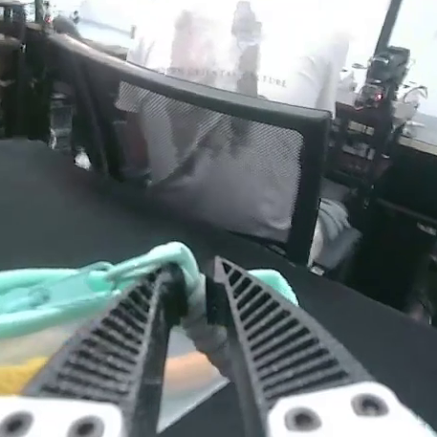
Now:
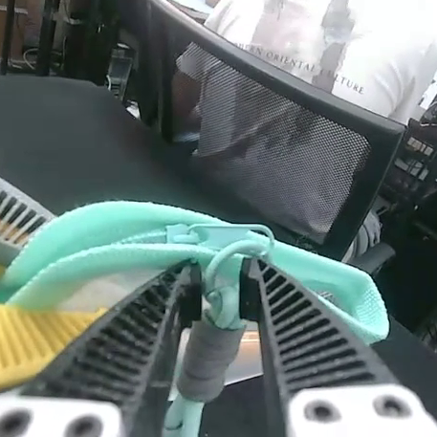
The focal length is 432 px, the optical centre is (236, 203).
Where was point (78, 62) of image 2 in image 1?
[18, 122]
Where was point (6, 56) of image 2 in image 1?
out of view
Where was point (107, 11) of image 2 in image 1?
[36, 66]
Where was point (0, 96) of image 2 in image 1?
out of view
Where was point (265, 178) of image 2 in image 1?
[217, 191]
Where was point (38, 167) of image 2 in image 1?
out of view
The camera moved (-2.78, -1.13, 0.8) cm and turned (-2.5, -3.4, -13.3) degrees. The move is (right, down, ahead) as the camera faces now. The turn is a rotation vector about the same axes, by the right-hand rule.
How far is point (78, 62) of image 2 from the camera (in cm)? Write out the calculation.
Same point in image 1: (18, 122)
Lens distortion: small
Without the rotation = (18, 122) rotated by (2.5, 3.4, 13.3) degrees = (73, 60)
Shift in x = 73 - 78 = -5 px, too small to triangulate
Depth by eye ≈ 207.6 cm
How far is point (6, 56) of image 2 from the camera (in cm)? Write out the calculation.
Same point in image 1: out of view, so can't triangulate
Depth by eye ≈ 207.7 cm
